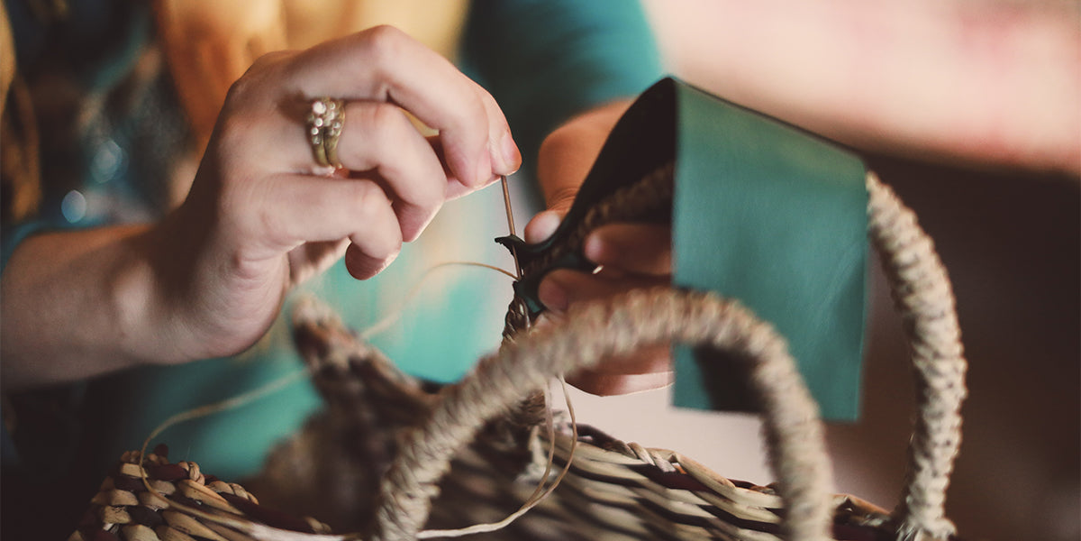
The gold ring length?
approx. 19 mm
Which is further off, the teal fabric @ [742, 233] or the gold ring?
the gold ring
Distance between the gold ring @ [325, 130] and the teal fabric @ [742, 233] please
approx. 113 mm
